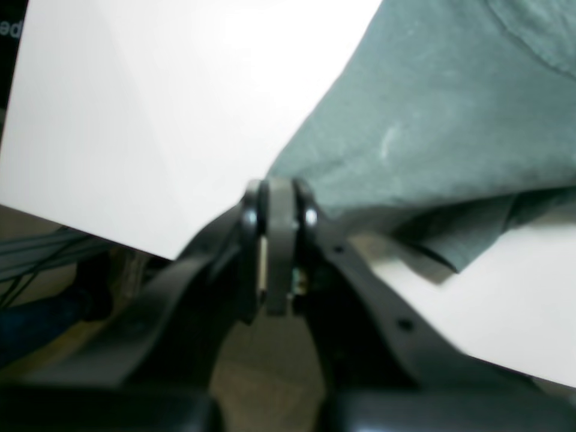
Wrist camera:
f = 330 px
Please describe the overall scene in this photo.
A greyish-green piece of fabric lies partly folded on a flat white surface. The dark, blurred parts of a gripper reach in from the bottom of the view, close to the edge of the fabric. Beyond the white surface, a brownish floor and some dark items are visible at the lower left.
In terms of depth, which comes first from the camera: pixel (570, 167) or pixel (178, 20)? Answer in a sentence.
Pixel (570, 167) is in front.
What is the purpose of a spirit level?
A spirit level is used to check whether a surface is perfectly horizontal or vertical.
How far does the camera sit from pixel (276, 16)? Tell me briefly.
Looks like 208 millimeters.
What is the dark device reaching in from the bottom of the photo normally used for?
Gripping and picking up objects.
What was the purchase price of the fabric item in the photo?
The photo cannot show that.
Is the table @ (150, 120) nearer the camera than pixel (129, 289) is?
yes
